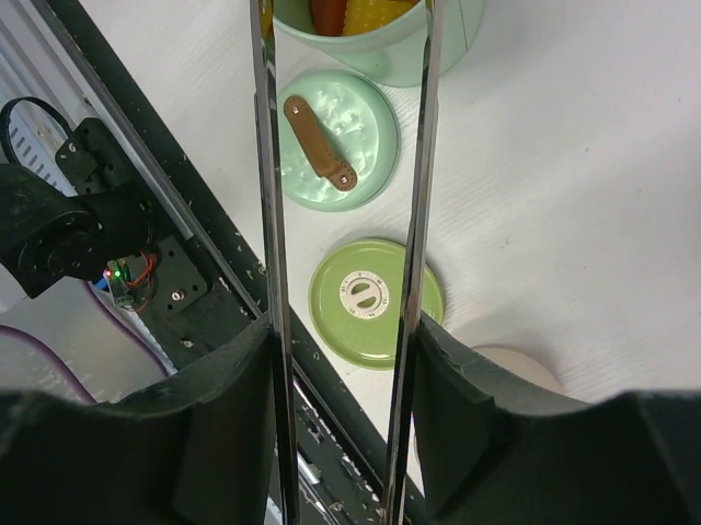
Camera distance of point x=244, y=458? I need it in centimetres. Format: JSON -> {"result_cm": 8.1}
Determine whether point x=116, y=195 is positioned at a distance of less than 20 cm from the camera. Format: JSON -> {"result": false}
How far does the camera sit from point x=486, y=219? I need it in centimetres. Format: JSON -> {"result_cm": 32.3}
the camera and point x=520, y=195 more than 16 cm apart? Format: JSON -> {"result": true}
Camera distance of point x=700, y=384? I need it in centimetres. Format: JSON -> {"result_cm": 30.9}
